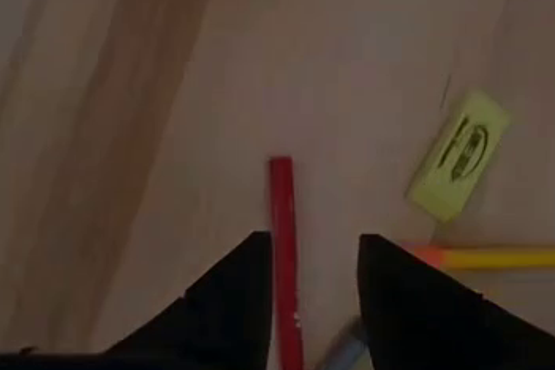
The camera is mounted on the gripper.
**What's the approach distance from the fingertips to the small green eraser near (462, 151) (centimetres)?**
9.1 centimetres

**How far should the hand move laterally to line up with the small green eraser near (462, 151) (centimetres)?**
Right 6.0 centimetres

